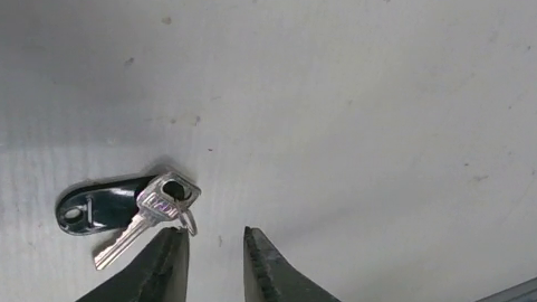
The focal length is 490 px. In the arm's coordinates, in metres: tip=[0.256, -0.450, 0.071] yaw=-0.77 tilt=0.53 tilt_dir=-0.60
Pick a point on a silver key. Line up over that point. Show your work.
Silver key: pixel (168, 196)
Going straight down, the gripper lands at: (156, 154)
Offset right in the picture ~ 0.001 m
Offset up in the picture ~ -0.018 m
Picture right, in the arm's axes = (cos(yaw), sin(yaw)) = (cos(-0.77), sin(-0.77)) = (0.718, -0.696)
Picture up, in the arm's axes = (-sin(yaw), cos(yaw)) = (0.696, 0.718)
Move = offset right * picture right + offset up * picture up = 0.001 * (0.718, -0.696) + (-0.018) * (0.696, 0.718) = (-0.012, -0.014) m
Target = tip + move = (0.256, -0.450) + (-0.012, -0.014) = (0.244, -0.464) m
Length of the move = sqrt((-0.012)**2 + (-0.014)**2) = 0.018 m
Lined up to begin with (within 0.02 m)? 0.018 < 0.02, so yes
